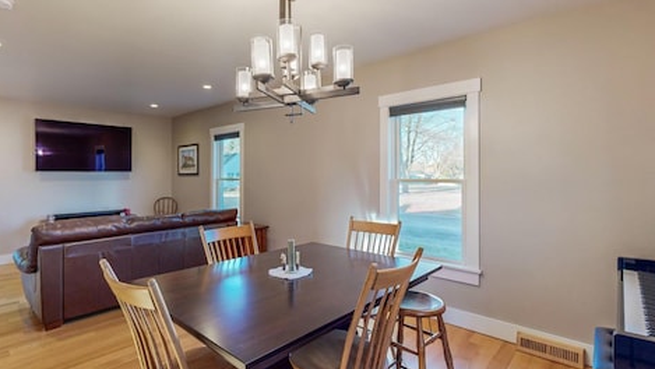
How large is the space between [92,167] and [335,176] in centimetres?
419

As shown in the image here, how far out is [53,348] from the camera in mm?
2470

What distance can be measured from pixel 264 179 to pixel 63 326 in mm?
2696

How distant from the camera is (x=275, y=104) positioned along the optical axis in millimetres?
2077

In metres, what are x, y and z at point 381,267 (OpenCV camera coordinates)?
(0.31, 0.49, 2.16)

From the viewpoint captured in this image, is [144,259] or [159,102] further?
[159,102]

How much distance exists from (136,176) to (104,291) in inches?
139

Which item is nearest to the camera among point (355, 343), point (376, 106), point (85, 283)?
point (355, 343)

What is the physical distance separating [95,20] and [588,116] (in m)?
3.55

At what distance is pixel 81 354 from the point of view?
7.95ft

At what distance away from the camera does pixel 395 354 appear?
2348 millimetres

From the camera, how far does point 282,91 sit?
6.91 feet

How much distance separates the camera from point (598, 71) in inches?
101

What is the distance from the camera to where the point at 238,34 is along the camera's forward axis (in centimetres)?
274

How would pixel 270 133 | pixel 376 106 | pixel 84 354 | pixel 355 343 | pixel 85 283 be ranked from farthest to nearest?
1. pixel 270 133
2. pixel 376 106
3. pixel 85 283
4. pixel 84 354
5. pixel 355 343

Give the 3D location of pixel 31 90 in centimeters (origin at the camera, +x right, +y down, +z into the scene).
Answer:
(-391, -124, 418)

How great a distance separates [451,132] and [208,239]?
2.27 metres

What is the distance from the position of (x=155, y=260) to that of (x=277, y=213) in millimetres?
1670

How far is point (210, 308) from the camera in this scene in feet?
4.79

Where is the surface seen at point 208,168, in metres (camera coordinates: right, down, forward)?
(-2.01, -0.27, 5.68)

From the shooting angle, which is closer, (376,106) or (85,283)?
(85,283)

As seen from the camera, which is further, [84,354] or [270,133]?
[270,133]

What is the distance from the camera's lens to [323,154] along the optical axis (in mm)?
4022
